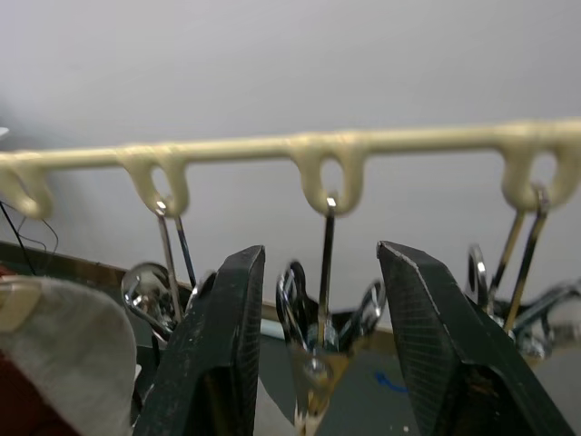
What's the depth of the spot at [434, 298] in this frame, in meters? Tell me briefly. Relative to the camera, the spot at [434, 298] sits at a depth of 0.070 meters.
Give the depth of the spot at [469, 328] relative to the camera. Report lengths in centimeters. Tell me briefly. In this image, the depth of the spot at [469, 328] is roughly 6.4 centimeters.
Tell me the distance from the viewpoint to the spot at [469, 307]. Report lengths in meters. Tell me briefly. In camera coordinates, the spot at [469, 307] has a depth of 0.068 meters.
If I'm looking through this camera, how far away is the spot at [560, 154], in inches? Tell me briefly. Seen from the camera, the spot at [560, 154] lies at a depth of 4.0 inches.
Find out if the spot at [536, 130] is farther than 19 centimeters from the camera no
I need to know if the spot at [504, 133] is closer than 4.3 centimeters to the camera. no
